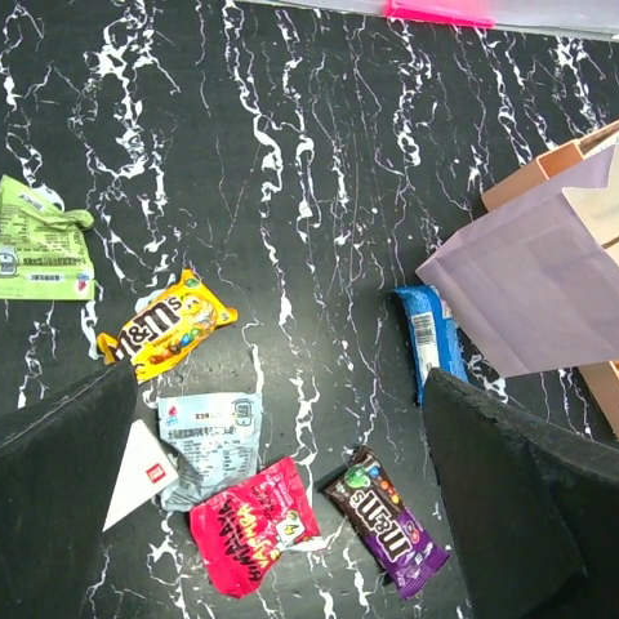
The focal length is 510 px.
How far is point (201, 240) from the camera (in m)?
0.481
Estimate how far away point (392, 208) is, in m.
0.553
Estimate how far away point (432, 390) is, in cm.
13.7
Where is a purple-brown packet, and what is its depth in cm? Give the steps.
Pixel: (364, 493)
Edges: (347, 469), (428, 580)
Apparent size = √((428 − 347)² + (580 − 469)²) = 137 px
True size ≈ 12.2 cm
Depth = focal length × true size ÷ apparent size = 510 × 12.2 ÷ 137 = 45.4 cm
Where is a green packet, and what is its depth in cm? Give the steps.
Pixel: (38, 261)
Edges: (37, 300), (41, 194)
Apparent size = √((41 − 37)² + (300 − 194)²) = 106 px
True size ≈ 9.0 cm
Depth = focal length × true size ÷ apparent size = 510 × 9.0 ÷ 106 = 43.3 cm
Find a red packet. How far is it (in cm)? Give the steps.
Pixel: (258, 519)
Edges: (203, 560), (309, 503)
Apparent size = √((309 − 203)² + (560 − 503)²) = 120 px
True size ≈ 10.2 cm
Depth = focal length × true size ÷ apparent size = 510 × 10.2 ÷ 120 = 43.4 cm
